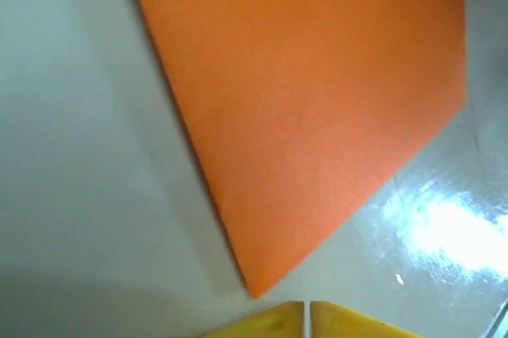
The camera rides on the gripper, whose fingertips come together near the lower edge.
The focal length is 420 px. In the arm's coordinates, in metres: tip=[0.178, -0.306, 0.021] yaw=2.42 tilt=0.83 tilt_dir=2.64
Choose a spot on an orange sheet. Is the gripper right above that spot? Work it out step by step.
Orange sheet: pixel (305, 27)
Where the gripper would land: (286, 310)
Gap right in the picture: about 0.005 m
Gap up in the picture: about 0.062 m
Picture right, in the arm's axes = (cos(yaw), sin(yaw)) = (cos(2.42), sin(2.42)) = (-0.751, 0.661)
Picture up, in the arm's axes = (-sin(yaw), cos(yaw)) = (-0.661, -0.751)
Move = gap right * picture right + gap up * picture up = 0.005 * (-0.751, 0.661) + 0.062 * (-0.661, -0.751) = (-0.045, -0.043) m
Goal = tip + move = (0.178, -0.306) + (-0.045, -0.043) = (0.133, -0.349) m
Length of the move = sqrt((-0.045)^2 + (-0.043)^2) = 0.062 m
Lined up (within 0.02 m)? 0.062 >= 0.02, so no
